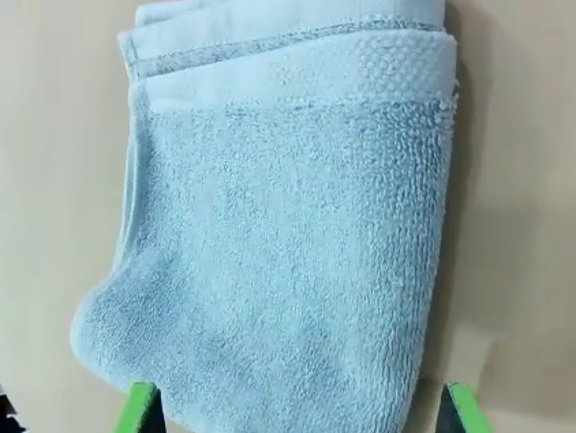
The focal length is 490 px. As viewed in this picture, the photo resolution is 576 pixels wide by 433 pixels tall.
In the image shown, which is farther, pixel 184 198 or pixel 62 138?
pixel 62 138

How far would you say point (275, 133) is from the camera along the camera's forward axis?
176 millimetres

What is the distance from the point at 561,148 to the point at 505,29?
0.04m

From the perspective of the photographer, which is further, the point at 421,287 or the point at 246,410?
the point at 246,410

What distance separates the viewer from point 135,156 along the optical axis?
0.788 feet

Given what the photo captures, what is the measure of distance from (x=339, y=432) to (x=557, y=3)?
158 millimetres

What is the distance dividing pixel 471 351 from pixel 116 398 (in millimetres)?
270

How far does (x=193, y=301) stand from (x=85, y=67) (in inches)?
7.84

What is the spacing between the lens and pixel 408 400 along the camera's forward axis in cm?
15.4

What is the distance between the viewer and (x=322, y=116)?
0.520 ft

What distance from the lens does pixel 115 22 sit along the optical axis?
0.28 metres

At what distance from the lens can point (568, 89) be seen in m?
0.12

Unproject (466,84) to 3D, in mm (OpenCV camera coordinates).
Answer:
(55, -42, 144)

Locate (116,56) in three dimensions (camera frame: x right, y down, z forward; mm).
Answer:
(-106, -100, 285)

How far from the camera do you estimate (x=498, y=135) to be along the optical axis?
138 millimetres

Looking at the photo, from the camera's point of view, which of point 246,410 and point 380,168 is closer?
point 380,168

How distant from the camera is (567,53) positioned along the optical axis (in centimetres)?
12.1
